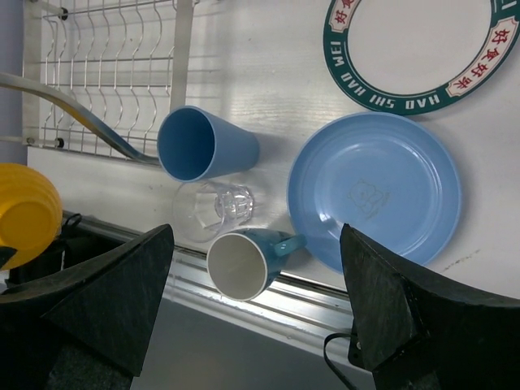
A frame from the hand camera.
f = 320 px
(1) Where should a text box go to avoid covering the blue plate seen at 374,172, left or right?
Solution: Left.
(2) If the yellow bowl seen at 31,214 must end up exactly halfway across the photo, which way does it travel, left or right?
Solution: Right.
